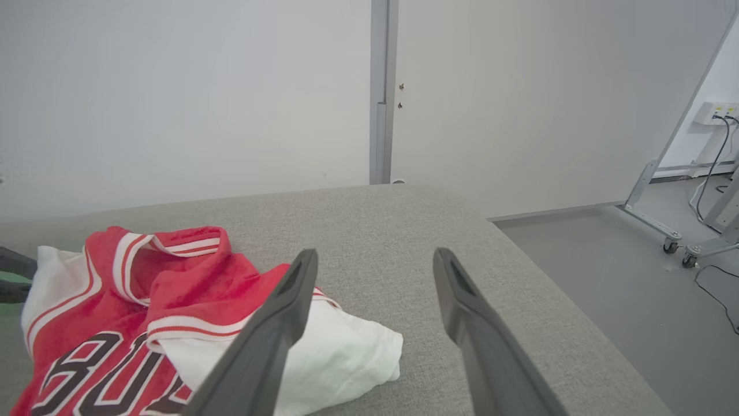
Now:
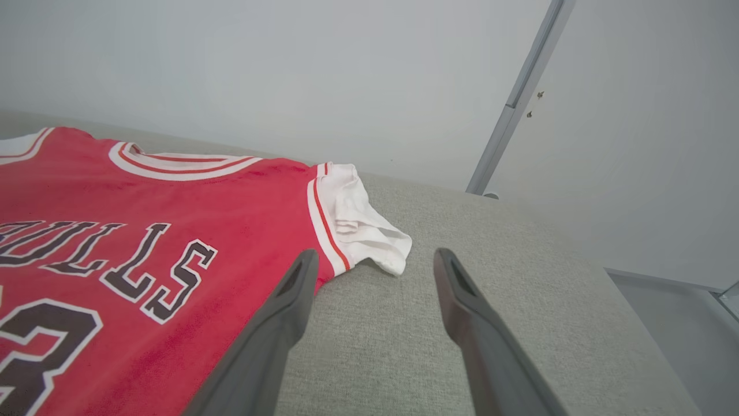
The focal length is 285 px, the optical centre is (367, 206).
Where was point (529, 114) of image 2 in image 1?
[399, 105]
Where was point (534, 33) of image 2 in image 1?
[374, 40]
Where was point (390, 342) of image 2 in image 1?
hidden
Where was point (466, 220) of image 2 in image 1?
[350, 207]
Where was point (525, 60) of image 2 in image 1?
[377, 63]
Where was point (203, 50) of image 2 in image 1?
[83, 127]
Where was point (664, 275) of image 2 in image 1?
[570, 204]
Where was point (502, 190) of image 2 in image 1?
[406, 175]
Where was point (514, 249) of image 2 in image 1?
[391, 218]
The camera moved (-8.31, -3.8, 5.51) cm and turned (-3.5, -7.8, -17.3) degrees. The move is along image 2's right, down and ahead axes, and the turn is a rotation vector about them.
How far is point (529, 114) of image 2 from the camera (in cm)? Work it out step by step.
In image 1: (399, 105)
Lens distortion: small
Without the rotation = (399, 105) rotated by (3.5, 7.8, 17.3) degrees = (473, 103)
Shift in x = 473 - 529 = -56 px
Pixels from centre = 473 - 367 = 106 px
Depth = (focal length × move right - pixels from centre × move ahead) / shift = (285 × (-8.31) - 106 × 5.51) / (-56) = (-2368.35 - 584.06) / (-56) = -2952.41 / (-56) = 52.7 cm
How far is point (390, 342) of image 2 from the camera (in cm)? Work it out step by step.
In image 1: hidden, so can't triangulate
Depth by eye ≈ 19.5 cm
